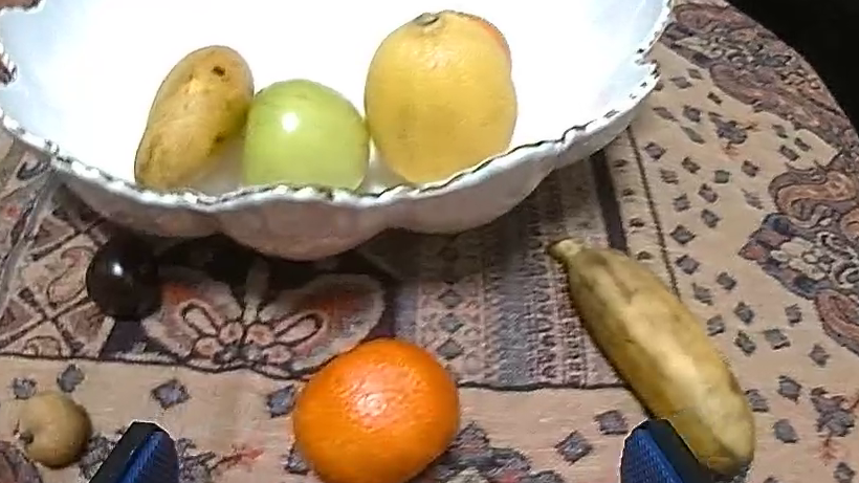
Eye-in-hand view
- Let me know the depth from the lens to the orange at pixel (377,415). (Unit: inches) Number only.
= 6.1
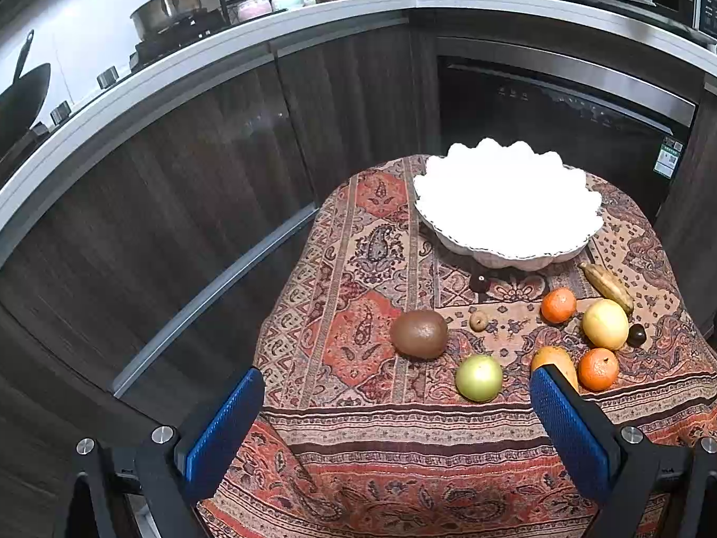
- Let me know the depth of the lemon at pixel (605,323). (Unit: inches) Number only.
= 12.1
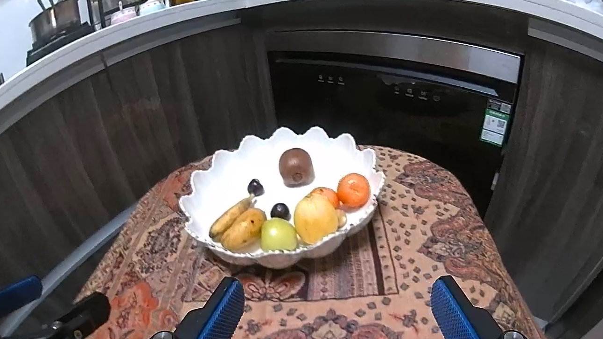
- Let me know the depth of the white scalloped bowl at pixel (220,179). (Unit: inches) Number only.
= 17.4
